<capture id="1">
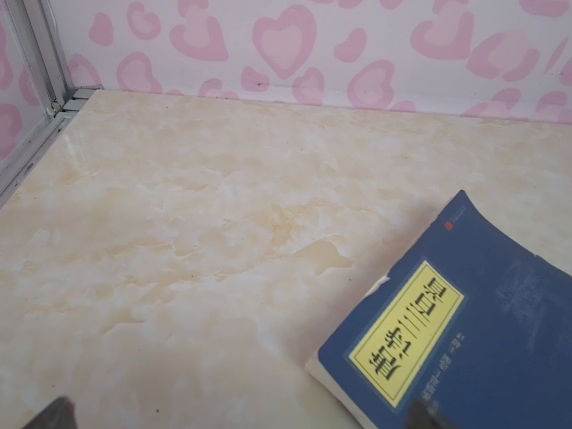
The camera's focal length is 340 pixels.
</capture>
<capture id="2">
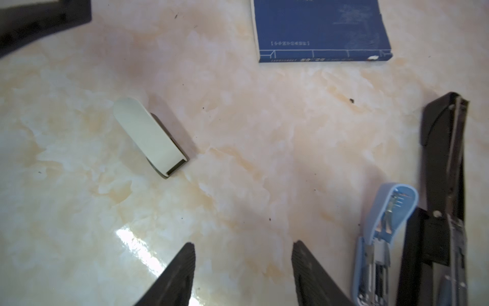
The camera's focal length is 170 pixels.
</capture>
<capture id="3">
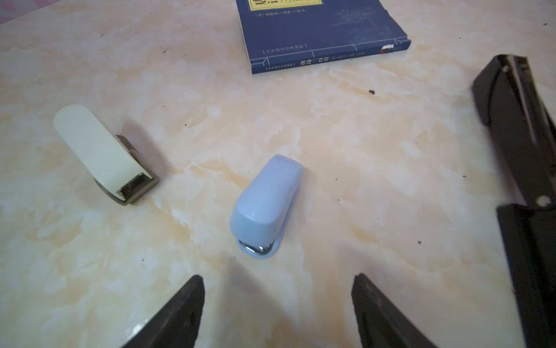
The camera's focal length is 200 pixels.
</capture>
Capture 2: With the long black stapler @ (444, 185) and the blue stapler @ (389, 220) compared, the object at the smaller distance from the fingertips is the blue stapler.
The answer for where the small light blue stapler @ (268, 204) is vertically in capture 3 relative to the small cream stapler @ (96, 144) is down.
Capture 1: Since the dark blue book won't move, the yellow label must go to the right in the image to meet it.
